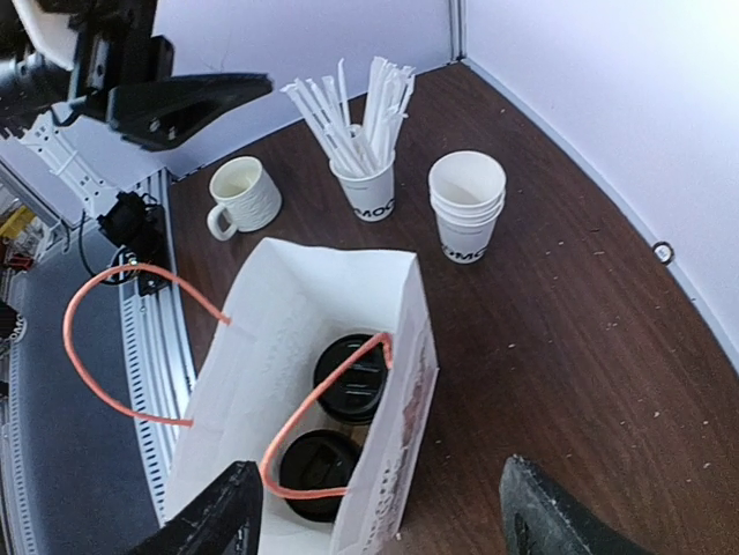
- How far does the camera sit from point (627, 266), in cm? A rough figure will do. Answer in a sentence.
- Relative to the camera, point (627, 266) sits at a depth of 50 centimeters.
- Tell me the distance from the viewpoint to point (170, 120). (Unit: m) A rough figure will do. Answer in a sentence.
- The camera is separated from point (170, 120) by 0.18 meters.
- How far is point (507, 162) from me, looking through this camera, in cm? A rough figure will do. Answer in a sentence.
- From the lens, point (507, 162) is about 62 centimeters away.
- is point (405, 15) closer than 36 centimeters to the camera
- No.
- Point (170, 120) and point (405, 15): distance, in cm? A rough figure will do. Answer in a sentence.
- The vector from point (170, 120) to point (405, 15) has a length of 73 centimeters.
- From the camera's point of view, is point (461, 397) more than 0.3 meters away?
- Yes.
